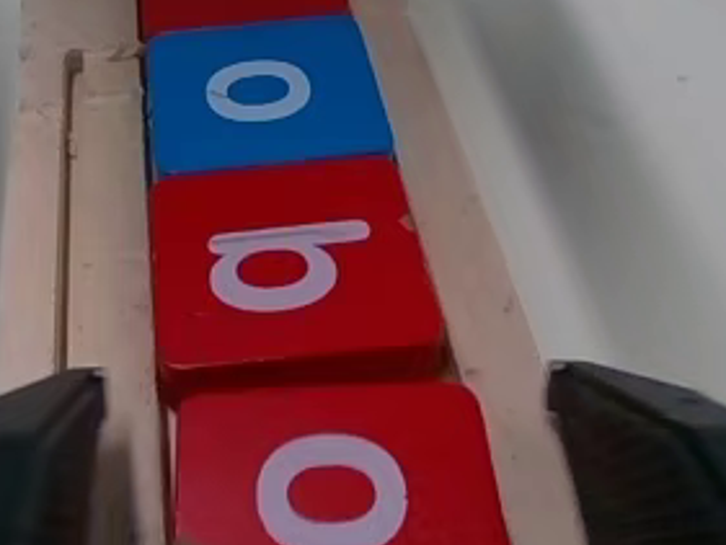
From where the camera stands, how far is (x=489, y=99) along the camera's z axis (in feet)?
0.539

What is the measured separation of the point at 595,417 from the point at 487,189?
58 mm

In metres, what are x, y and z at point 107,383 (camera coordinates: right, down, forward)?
(-0.027, 0.012, 0.107)

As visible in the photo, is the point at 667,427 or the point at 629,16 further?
the point at 629,16

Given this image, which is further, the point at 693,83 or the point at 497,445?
the point at 693,83

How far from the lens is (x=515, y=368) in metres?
0.112

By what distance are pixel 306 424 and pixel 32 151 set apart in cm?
6.0

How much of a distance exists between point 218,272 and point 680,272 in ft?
0.214

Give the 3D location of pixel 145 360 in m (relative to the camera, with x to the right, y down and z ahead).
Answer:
(-0.024, 0.010, 0.111)

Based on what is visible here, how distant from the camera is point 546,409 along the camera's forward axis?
0.360 ft

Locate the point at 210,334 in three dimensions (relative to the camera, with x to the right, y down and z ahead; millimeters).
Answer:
(-16, 6, 103)

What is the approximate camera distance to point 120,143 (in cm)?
13.3

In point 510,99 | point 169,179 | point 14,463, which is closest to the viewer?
point 14,463

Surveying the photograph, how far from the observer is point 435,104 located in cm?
13.9

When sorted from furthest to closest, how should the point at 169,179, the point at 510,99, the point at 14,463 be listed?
the point at 510,99 > the point at 169,179 > the point at 14,463

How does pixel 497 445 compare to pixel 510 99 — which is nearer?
pixel 497 445

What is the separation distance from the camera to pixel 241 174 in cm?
11.9

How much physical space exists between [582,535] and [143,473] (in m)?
0.043

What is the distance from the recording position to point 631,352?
0.132 m

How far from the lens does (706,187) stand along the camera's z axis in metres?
0.151

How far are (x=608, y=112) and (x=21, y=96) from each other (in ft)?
0.287

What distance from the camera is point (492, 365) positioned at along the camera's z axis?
11.2 cm
